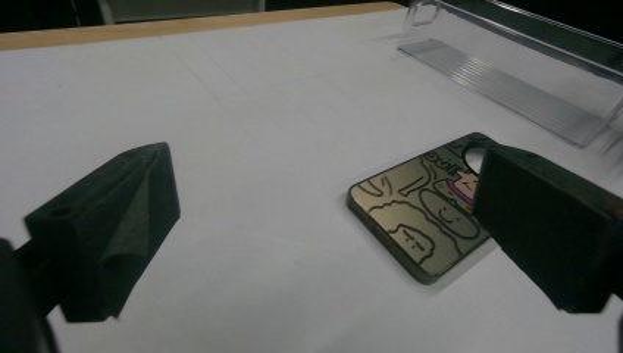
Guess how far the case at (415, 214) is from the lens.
0.207 m

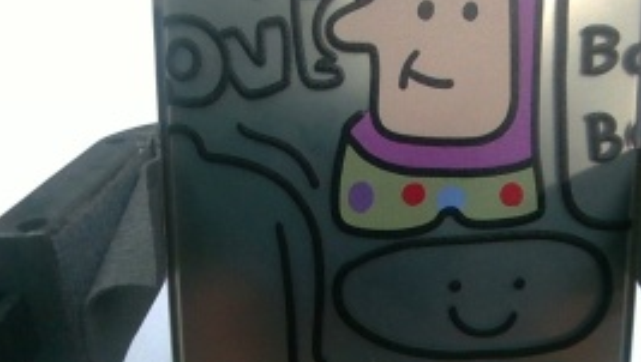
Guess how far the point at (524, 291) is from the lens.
0.082 m

